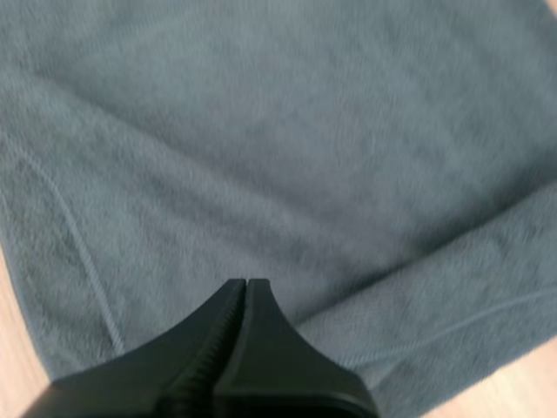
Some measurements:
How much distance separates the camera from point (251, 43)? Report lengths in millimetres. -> 216 mm.
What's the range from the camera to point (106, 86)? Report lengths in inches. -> 7.7 in.
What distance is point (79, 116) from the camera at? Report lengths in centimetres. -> 19.1 cm.
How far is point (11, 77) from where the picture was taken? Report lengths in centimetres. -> 18.9 cm.
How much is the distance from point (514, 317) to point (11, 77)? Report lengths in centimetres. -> 33.6 cm.
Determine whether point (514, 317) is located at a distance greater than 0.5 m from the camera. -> Nope.
